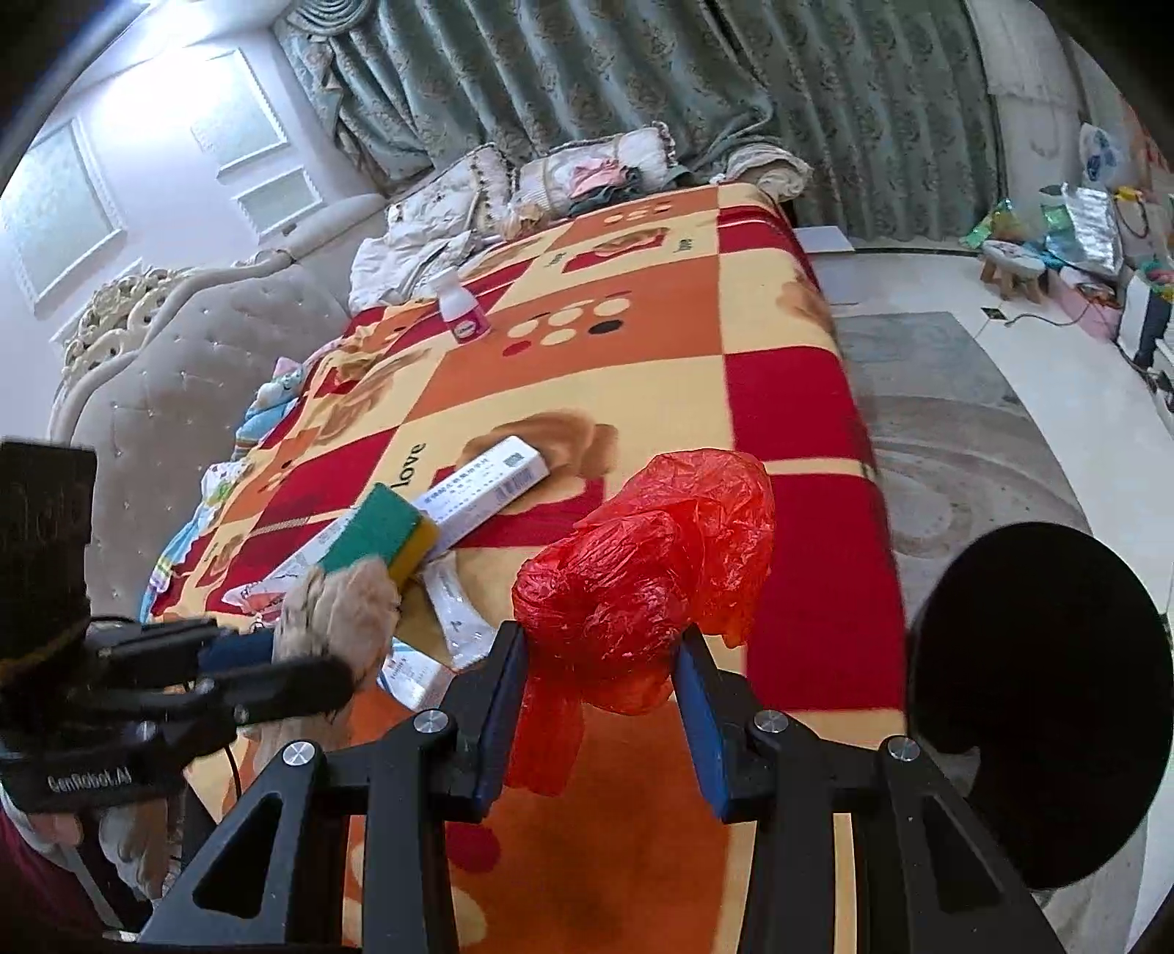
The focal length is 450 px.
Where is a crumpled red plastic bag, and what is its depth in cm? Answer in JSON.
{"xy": [646, 573], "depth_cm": 10.8}
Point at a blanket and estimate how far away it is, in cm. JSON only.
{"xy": [646, 331], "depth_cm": 39.5}
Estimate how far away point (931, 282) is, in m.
1.11
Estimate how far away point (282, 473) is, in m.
0.75
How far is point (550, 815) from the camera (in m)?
0.17
